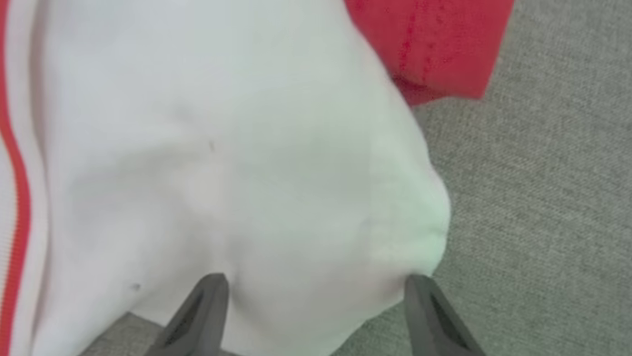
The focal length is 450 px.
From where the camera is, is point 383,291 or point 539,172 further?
point 539,172

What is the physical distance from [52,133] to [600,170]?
0.15 metres

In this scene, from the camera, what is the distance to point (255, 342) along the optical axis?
0.11 m

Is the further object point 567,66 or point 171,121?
point 567,66

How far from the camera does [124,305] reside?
0.11 m

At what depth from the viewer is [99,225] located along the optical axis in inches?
4.09

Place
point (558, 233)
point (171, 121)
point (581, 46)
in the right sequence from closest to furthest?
point (171, 121) < point (558, 233) < point (581, 46)

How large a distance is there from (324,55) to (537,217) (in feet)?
0.28

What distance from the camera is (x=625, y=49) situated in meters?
0.15

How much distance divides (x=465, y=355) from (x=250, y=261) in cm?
5.1

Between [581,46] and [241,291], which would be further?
[581,46]

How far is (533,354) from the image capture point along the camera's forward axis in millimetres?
122

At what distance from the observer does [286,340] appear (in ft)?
0.36

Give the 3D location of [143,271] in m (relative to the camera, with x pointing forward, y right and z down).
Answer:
(0.106, -0.042, 0.023)

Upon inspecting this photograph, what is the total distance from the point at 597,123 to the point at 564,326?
0.215 feet

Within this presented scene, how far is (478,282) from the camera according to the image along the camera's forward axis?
0.13 m

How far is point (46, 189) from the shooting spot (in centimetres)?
10.6

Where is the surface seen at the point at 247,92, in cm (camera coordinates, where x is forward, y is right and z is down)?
(9.6, -1.4, -1.8)

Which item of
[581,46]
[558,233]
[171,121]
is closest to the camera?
[171,121]

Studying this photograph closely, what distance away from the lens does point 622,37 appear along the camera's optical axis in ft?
0.51

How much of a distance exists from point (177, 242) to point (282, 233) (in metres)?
0.03

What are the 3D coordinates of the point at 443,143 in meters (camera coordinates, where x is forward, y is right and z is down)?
(0.140, 0.039, -0.010)

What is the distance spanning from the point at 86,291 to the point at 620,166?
158mm
